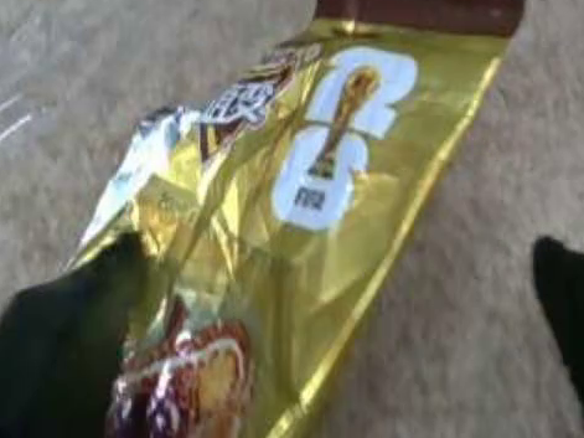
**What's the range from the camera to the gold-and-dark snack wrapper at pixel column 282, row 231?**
4.7 inches

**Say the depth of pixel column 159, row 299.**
4.8 inches

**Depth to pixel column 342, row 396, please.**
5.3 inches

